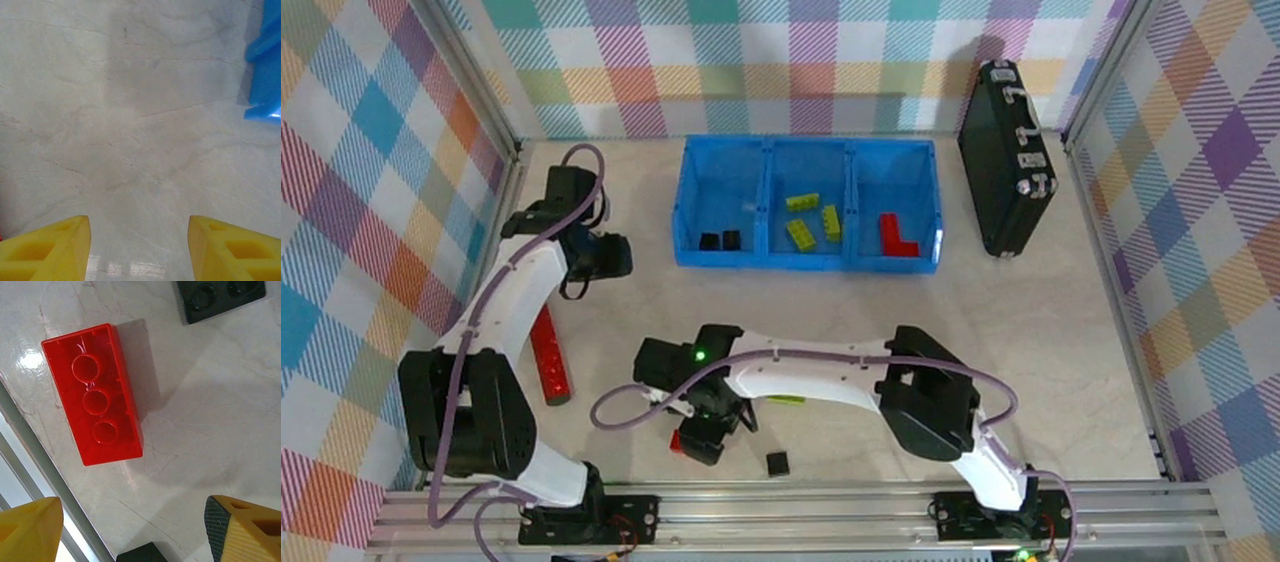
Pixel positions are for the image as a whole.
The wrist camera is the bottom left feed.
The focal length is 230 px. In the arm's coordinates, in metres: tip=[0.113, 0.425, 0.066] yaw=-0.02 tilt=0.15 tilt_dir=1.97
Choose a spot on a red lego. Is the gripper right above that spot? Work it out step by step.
Red lego: pixel (95, 395)
Spot straight below the gripper: (138, 453)
Error right in the picture ≈ -0.021 m
Error up in the picture ≈ 0.039 m
Picture right, in the arm's axes = (cos(yaw), sin(yaw)) = (cos(-0.02), sin(-0.02)) = (1.000, -0.020)
Picture up, in the arm's axes = (-sin(yaw), cos(yaw)) = (0.020, 1.000)
Move = error right * picture right + error up * picture up = -0.021 * (1.000, -0.020) + 0.039 * (0.020, 1.000) = (-0.020, 0.039) m
Target = tip + move = (0.113, 0.425) + (-0.020, 0.039) = (0.093, 0.464) m
Length of the move = sqrt((-0.020)^2 + 0.039^2) = 0.044 m
Lined up (within 0.02 m)? 0.044 >= 0.02, so no
